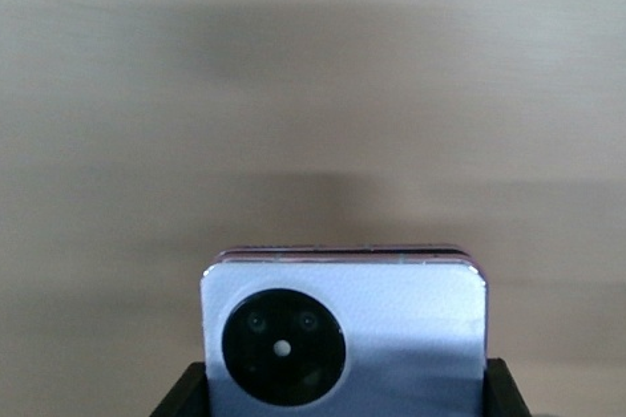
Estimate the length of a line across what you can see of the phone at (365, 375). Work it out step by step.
Physical span ≈ 7.1 cm
Endpoints: (208, 375), (483, 375)
Apparent span = 483 - 208 = 275 px
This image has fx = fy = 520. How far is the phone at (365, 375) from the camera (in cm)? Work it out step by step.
Depth = focal length · physical span / apparent span = 520 · 7.1 / 275 = 13.4 cm
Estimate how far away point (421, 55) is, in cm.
21.1
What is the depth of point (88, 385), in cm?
27.0
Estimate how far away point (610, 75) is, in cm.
20.9
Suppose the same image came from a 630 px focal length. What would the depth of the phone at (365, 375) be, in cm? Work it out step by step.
Depth = focal length · physical span / apparent span = 630 · 7.1 / 275 = 16.3 cm
